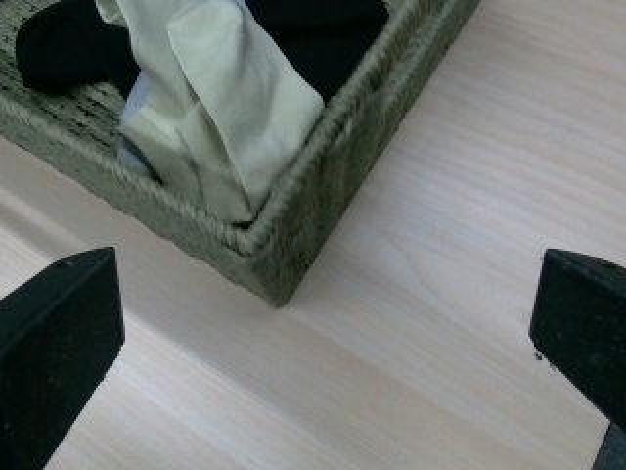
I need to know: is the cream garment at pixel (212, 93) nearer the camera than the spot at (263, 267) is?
no
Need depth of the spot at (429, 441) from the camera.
22.0 centimetres
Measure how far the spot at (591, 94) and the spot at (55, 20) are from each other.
35.9 centimetres
